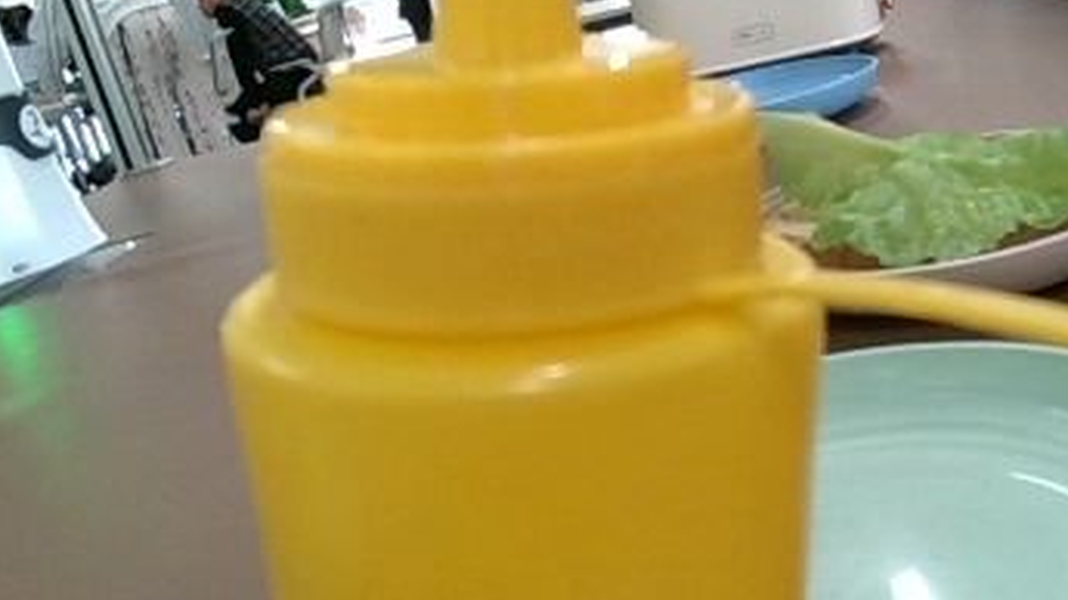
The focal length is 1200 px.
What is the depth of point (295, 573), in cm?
9.0
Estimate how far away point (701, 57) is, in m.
1.105
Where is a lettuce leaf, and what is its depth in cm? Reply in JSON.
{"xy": [933, 196], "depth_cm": 46.5}
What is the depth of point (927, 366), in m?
0.356
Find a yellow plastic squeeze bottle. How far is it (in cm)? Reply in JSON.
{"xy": [534, 453], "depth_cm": 8.0}
